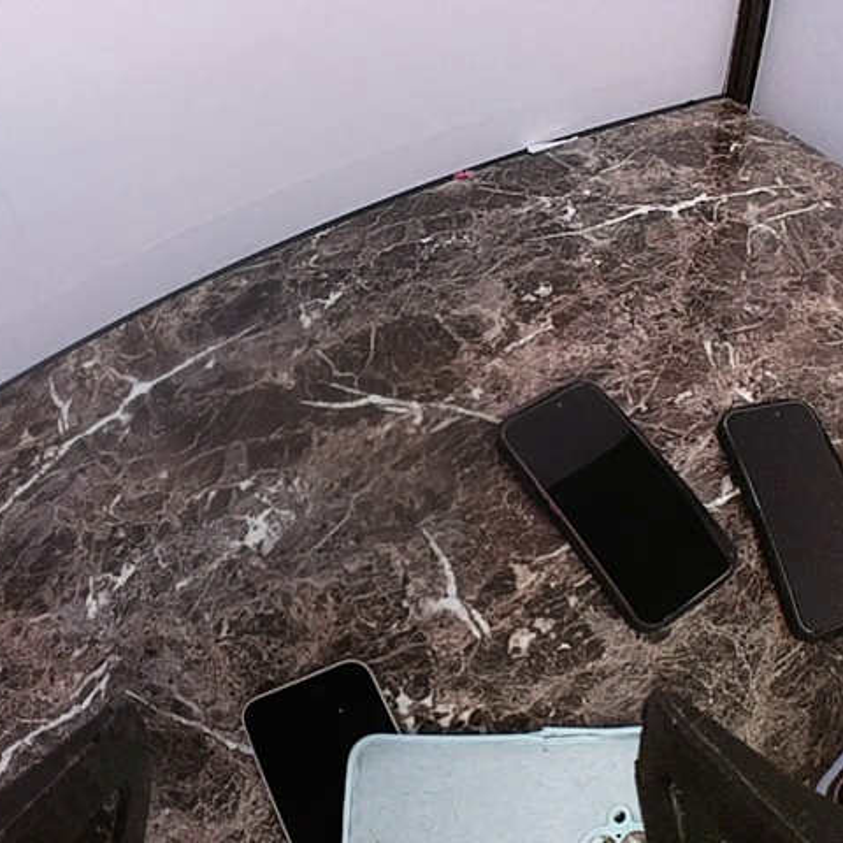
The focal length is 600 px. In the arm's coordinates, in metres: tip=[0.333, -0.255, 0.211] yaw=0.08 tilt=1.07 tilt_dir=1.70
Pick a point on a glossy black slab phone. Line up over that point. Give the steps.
Glossy black slab phone: pixel (302, 724)
Spot straight below the gripper: (437, 789)
Error right in the picture: about -0.064 m
Error up in the picture: about 0.033 m
Picture right, in the arm's axes = (cos(yaw), sin(yaw)) = (cos(0.08), sin(0.08)) = (0.997, 0.080)
Picture up, in the arm's axes = (-sin(yaw), cos(yaw)) = (-0.080, 0.997)
Move = error right * picture right + error up * picture up = -0.064 * (0.997, 0.080) + 0.033 * (-0.080, 0.997) = (-0.066, 0.028) m
Target = tip + move = (0.333, -0.255) + (-0.066, 0.028) = (0.267, -0.227) m
Length of the move = sqrt((-0.066)^2 + 0.028^2) = 0.072 m
Already lined up (within 0.02 m)? 0.072 >= 0.02, so no
